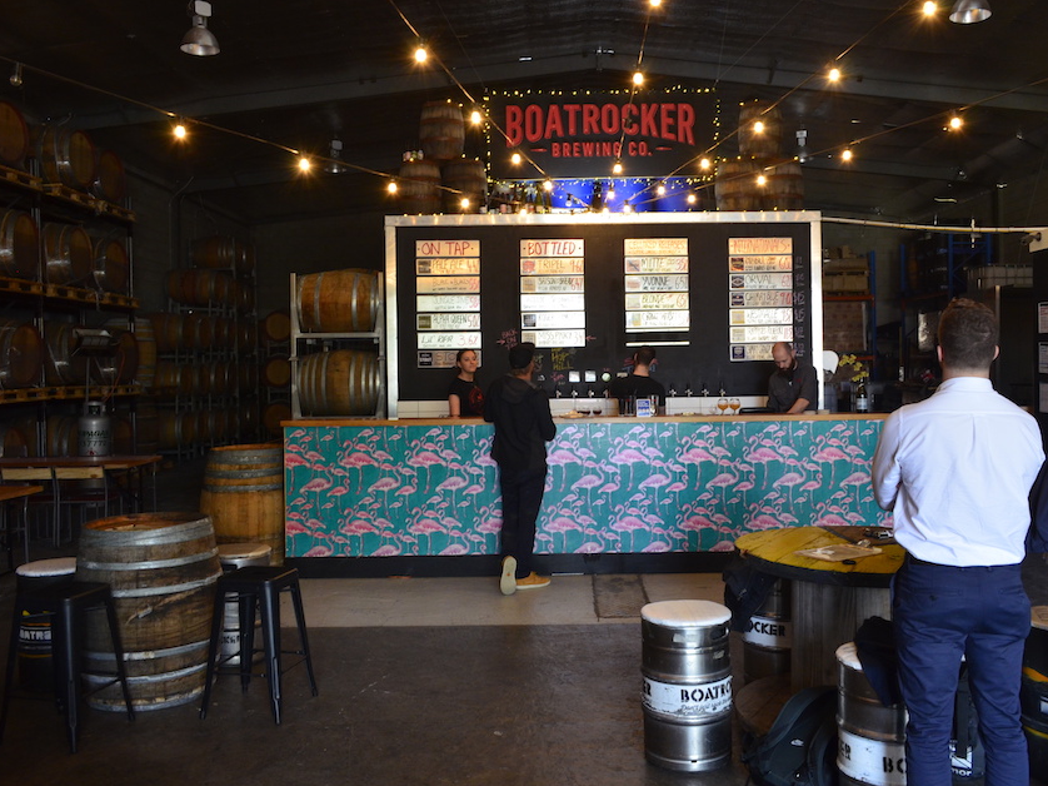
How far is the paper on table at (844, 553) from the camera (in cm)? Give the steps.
Opposite edges: (796, 552), (881, 552)
Real size ≈ 32.5 cm
Size in pixels = 881 − 796 = 85 px
Focal length ≈ 930 px
Distance from the camera = focal length × real size ÷ size in pixels = 930 × 32.5 ÷ 85 = 355.6 cm
